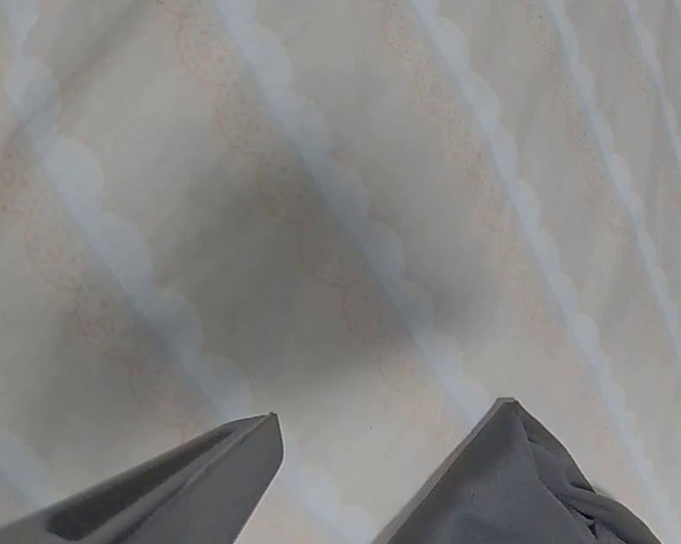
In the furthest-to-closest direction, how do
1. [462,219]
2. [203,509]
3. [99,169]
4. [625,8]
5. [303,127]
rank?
[625,8] → [462,219] → [303,127] → [99,169] → [203,509]

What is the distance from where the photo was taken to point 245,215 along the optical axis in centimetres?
16.2

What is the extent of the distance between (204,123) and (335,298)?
0.08 m

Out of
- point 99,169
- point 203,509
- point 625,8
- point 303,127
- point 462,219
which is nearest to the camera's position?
point 203,509

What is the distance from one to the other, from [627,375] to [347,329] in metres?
0.19

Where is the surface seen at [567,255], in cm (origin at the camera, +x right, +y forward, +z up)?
(11.6, 21.6, 0.7)

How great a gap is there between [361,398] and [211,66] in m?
0.14

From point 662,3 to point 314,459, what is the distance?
35.3 cm

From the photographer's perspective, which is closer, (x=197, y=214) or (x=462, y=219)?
(x=197, y=214)

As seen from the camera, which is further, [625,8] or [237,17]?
[625,8]

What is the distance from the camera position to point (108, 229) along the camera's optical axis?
0.15 metres

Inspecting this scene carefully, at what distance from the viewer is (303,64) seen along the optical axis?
0.16 meters

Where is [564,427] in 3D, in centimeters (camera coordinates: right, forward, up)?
(11.9, 22.8, -9.1)

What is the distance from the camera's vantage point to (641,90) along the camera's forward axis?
22.6 centimetres

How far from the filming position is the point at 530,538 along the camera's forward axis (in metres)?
0.20

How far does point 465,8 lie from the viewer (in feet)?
0.59

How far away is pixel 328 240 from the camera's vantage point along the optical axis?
17.3 cm

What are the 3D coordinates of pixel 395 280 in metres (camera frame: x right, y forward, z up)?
(0.022, 0.184, -0.004)

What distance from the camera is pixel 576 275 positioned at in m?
0.22

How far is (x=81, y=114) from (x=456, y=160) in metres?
0.14

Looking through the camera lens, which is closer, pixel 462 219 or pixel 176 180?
pixel 176 180

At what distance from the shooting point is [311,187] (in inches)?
6.63

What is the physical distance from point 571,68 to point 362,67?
0.12 meters
